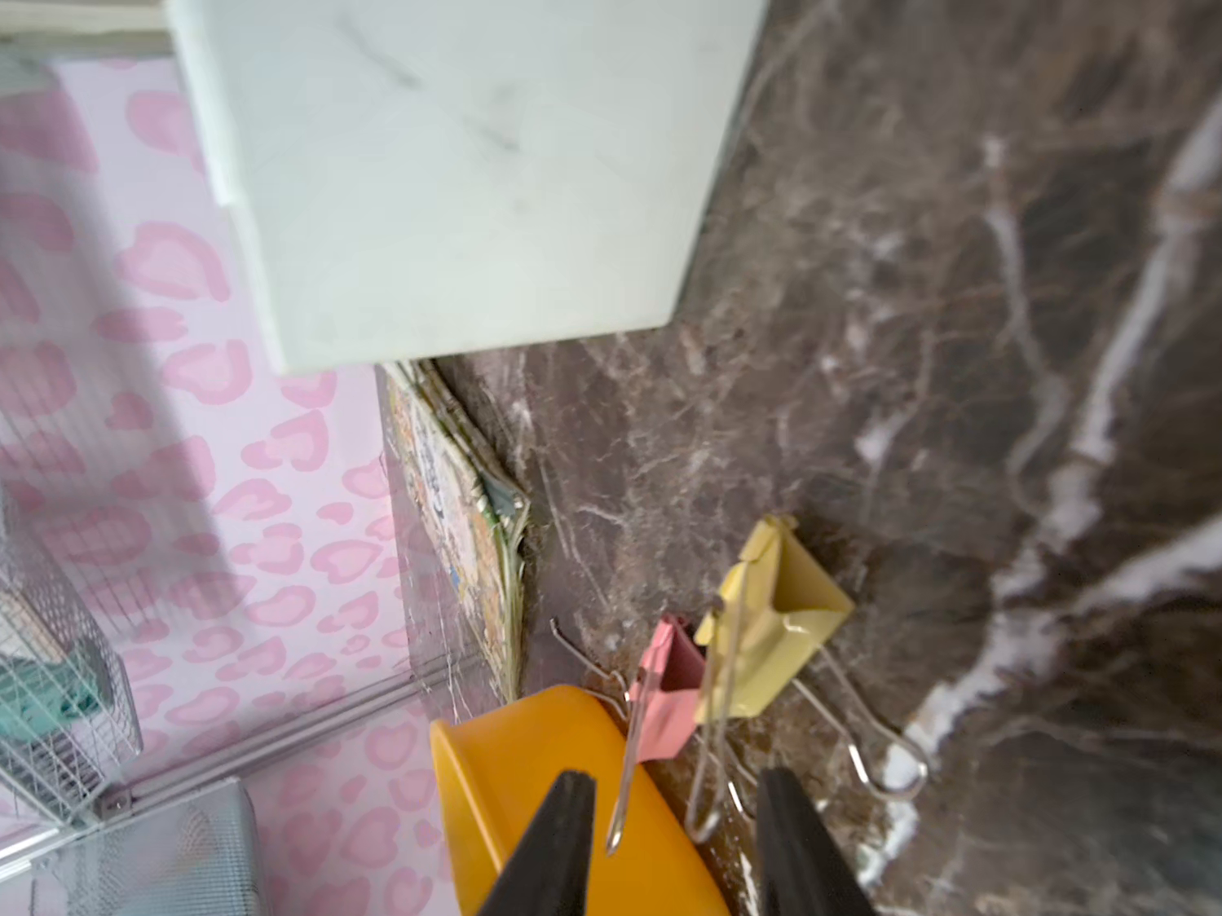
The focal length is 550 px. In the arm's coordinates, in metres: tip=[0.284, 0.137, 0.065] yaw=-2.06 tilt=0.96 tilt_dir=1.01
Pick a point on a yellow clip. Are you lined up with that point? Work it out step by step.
Yellow clip: at (799, 605)
Where the gripper would land, going straight down: (864, 676)
Gap right in the image ≈ -0.009 m
Gap up in the image ≈ 0.018 m
Image right, in the arm's axes = (cos(yaw), sin(yaw)) = (cos(-2.06), sin(-2.06)) = (-0.470, -0.883)
Image up, in the arm's axes = (-sin(yaw), cos(yaw)) = (0.883, -0.470)
Move = gap right × image right + gap up × image up = -0.009 × (-0.470, -0.883) + 0.018 × (0.883, -0.470) = (0.020, -0.001) m
New position = tip + move = (0.284, 0.137) + (0.020, -0.001) = (0.304, 0.136) m
Length of the move = √(0.020² + (-0.001)²) = 0.02002 m
Lined up (within 0.02 m)? 0.02002 ≥ 0.02, so no
